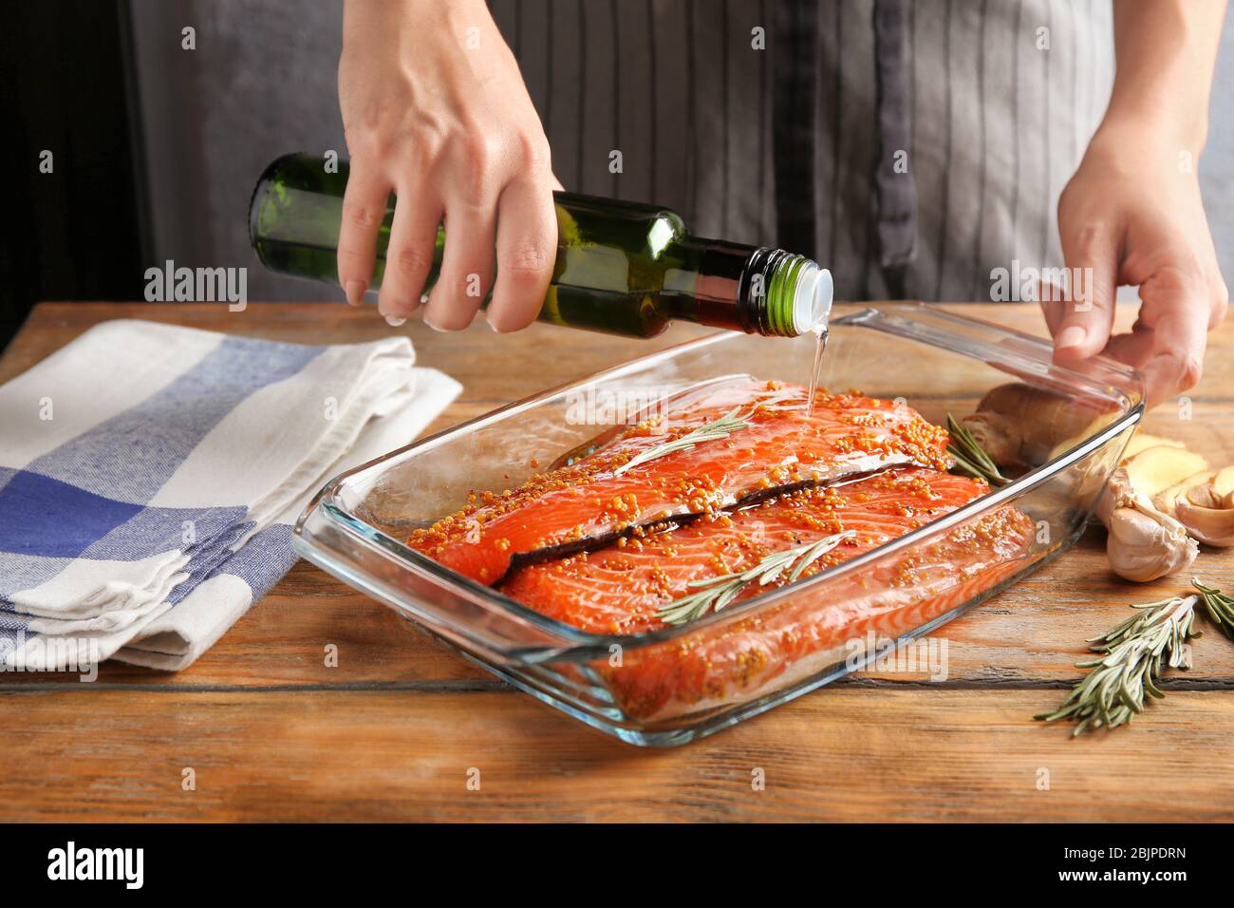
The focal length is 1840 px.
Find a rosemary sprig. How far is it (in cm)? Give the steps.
Position in the image: (740, 579)
Opposite edges: (659, 616), (851, 533)
Apparent span = √((851 - 659)² + (616 - 533)²) = 209 px
Actual span ≈ 7.8 cm
Depth = focal length · actual span / apparent span = 1840 · 7.8 / 209 = 68.7 cm
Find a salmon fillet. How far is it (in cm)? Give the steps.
Position in the image: (682, 473)
Opposite edges: (412, 547), (912, 410)
Apparent span = √((912 - 412)² + (547 - 410)²) = 518 px
Actual span ≈ 21.3 cm
Depth = focal length · actual span / apparent span = 1840 · 21.3 / 518 = 75.7 cm
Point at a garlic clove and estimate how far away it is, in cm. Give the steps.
Position in the image: (1148, 545)
Opposite edges: (1110, 535), (1195, 556)
Apparent span = √((1195 - 1110)² + (556 - 535)²) = 88 px
Actual span ≈ 3.6 cm
Depth = focal length · actual span / apparent span = 1840 · 3.6 / 88 = 75.3 cm
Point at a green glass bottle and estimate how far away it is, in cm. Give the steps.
Position in the image: (590, 258)
Opposite edges: (250, 214), (827, 303)
Apparent span = √((827 - 250)² + (303 - 214)²) = 584 px
Actual span ≈ 24.6 cm
Depth = focal length · actual span / apparent span = 1840 · 24.6 / 584 = 77.5 cm
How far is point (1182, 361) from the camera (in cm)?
85.2
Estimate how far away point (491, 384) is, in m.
0.977
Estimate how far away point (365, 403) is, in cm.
89.5
